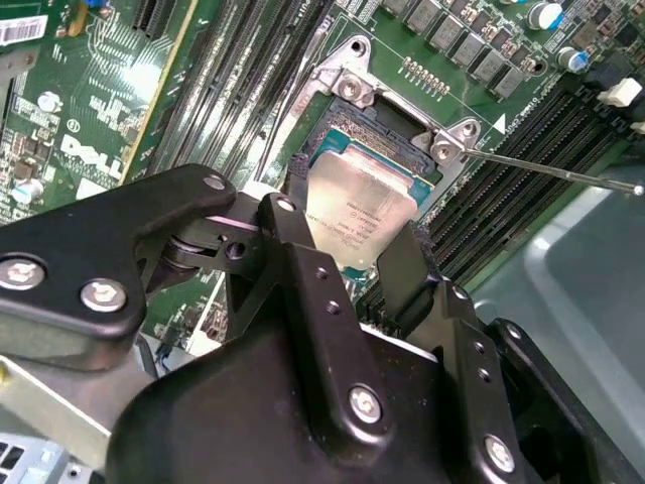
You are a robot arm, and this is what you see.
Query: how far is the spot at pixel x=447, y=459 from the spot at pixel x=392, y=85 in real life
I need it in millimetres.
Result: Around 130 millimetres
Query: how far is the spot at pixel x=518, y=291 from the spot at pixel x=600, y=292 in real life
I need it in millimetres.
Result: Around 37 millimetres
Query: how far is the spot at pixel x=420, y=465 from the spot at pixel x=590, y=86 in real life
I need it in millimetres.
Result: Around 143 millimetres
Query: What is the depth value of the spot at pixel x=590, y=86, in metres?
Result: Around 0.141 metres
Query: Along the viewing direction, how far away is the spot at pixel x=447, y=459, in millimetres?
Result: Around 68 millimetres
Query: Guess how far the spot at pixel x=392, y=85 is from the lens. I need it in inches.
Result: Around 6.1 inches
